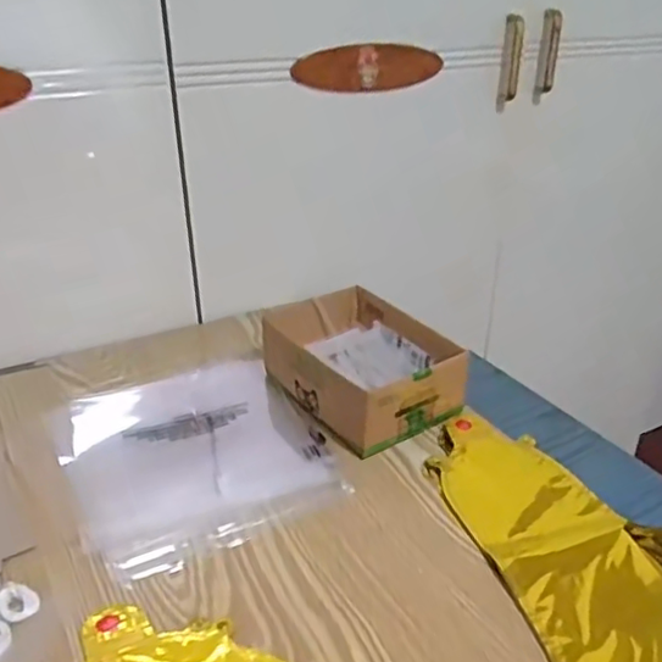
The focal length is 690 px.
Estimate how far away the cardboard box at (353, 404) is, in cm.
67.3
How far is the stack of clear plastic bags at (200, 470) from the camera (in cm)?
60.5
